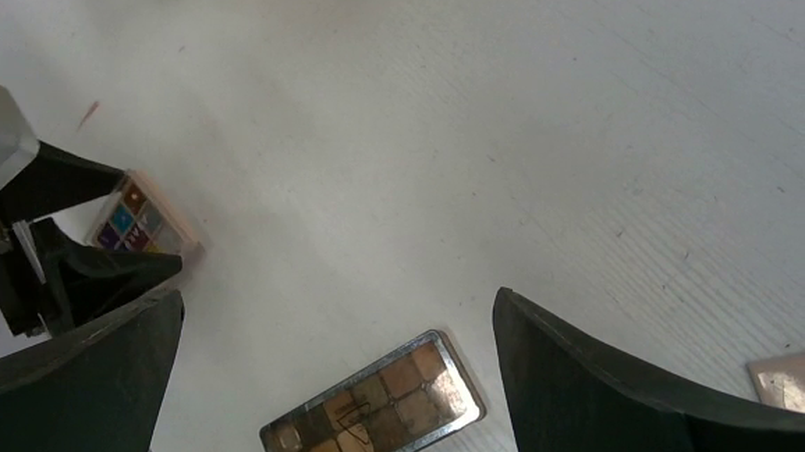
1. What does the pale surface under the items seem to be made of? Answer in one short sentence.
It seems to be made of wood painted a pale colour.
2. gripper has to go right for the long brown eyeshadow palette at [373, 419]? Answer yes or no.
Yes.
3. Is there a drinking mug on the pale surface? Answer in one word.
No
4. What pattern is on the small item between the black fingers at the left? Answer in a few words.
A grid of colourful squares
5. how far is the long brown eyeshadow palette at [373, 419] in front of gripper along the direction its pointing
1.4 inches.
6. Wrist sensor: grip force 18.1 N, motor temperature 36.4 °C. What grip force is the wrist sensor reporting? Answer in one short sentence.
The grip force is 18.1 N.
